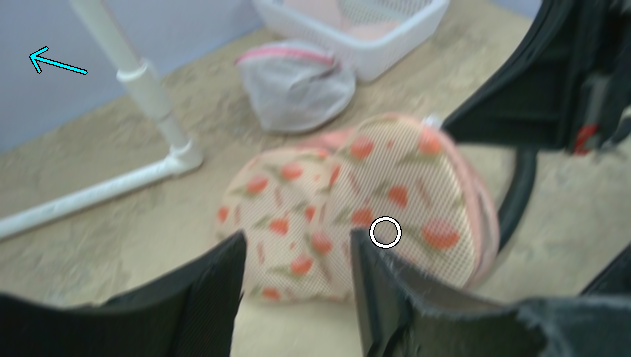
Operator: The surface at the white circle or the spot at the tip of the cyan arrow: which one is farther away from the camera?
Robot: I think the spot at the tip of the cyan arrow.
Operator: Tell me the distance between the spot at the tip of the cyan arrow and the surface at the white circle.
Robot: Looks like 63.9 cm.
